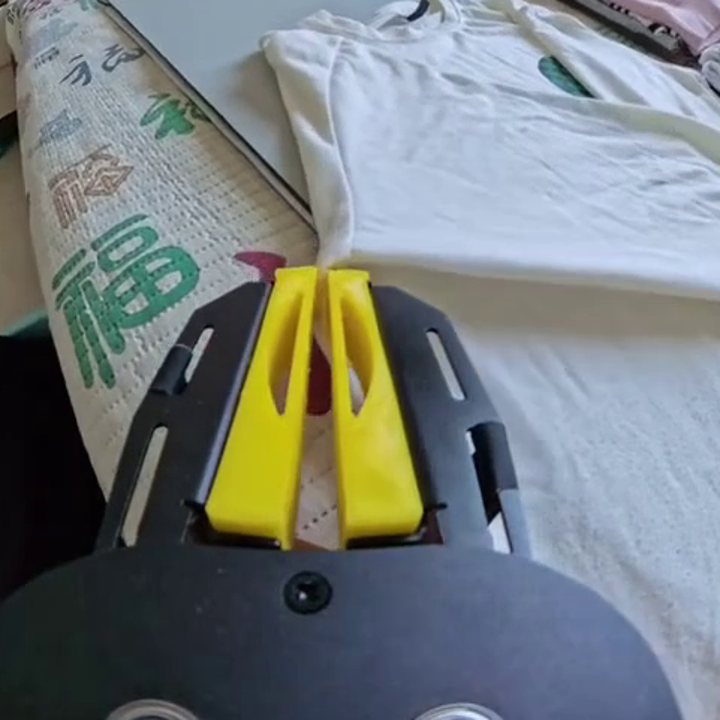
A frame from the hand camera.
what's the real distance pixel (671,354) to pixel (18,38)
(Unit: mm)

~1503 millimetres

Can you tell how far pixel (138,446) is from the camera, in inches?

Its depth is about 2.9 inches.

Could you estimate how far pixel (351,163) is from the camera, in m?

That's 0.267 metres.

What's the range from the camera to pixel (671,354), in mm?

The depth is 203 millimetres.

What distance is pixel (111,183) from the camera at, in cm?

It's roughly 28.3 centimetres from the lens.

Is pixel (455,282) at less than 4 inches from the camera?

No.

